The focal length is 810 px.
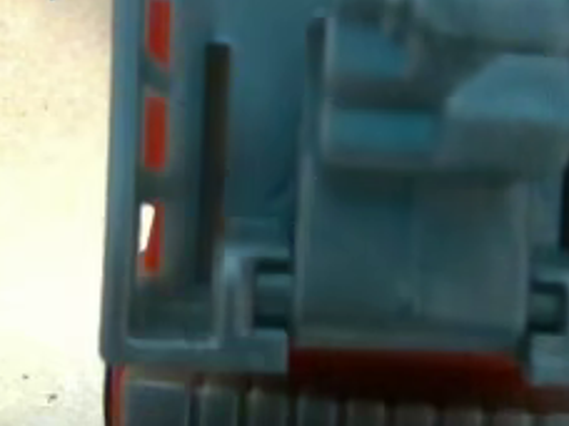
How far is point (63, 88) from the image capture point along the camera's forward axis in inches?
6.46

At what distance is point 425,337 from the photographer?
0.070 m

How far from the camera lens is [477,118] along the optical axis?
6.6 centimetres

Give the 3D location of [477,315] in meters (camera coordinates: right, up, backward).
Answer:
(0.017, -0.009, -0.069)

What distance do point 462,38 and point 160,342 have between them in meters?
0.037

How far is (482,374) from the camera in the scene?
0.072m

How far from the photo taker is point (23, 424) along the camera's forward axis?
17.7 cm

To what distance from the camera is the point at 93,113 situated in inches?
6.49

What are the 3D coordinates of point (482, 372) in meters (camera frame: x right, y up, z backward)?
(0.018, -0.014, -0.072)

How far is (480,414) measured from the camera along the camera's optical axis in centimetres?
7.0

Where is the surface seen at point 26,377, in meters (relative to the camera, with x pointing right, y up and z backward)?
(-0.055, -0.035, -0.176)

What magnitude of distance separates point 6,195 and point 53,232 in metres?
0.012

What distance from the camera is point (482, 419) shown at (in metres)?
0.070

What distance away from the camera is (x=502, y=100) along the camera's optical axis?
0.066 meters

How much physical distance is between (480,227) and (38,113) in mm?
118

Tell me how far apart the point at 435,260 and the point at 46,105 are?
0.116 metres
